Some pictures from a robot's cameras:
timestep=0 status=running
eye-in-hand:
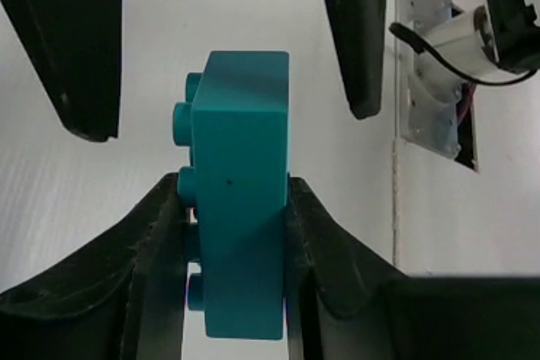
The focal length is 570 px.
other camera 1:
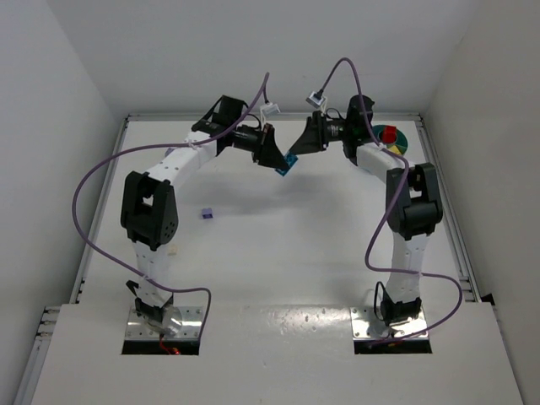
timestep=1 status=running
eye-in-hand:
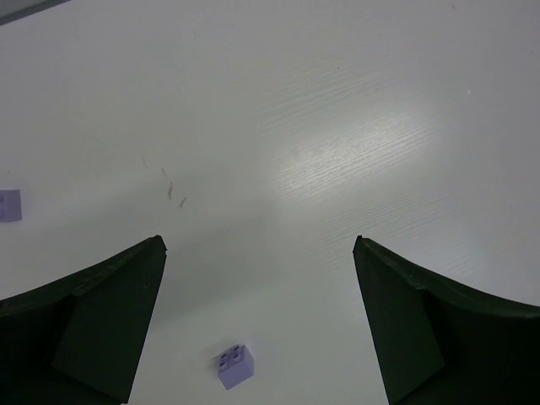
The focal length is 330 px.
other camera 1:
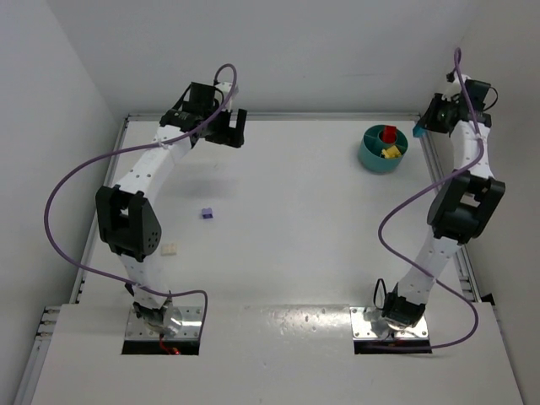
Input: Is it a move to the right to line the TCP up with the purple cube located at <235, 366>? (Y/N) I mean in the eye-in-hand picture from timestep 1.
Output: N.
